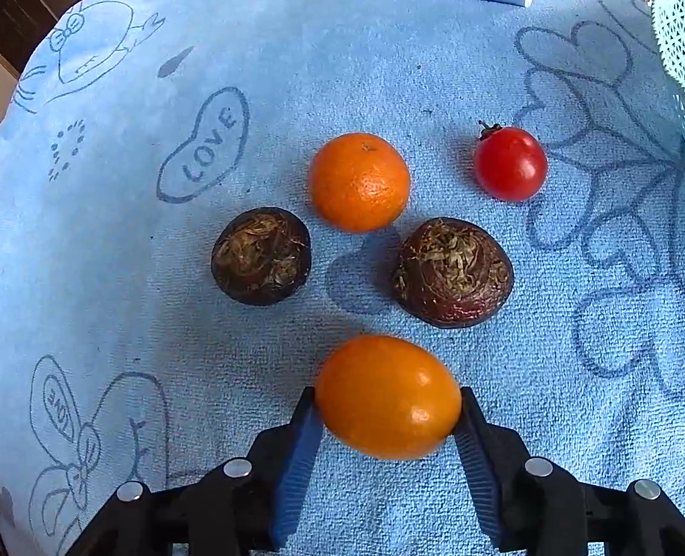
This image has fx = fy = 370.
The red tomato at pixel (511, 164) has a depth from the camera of 122 mm.
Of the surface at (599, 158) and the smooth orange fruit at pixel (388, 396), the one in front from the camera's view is the smooth orange fruit at pixel (388, 396).
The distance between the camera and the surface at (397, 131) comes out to 163 mm.
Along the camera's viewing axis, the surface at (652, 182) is 118 mm out.
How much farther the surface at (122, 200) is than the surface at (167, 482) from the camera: 68 mm.
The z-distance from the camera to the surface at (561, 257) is 123 mm.
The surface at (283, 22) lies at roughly 222 mm from the camera.
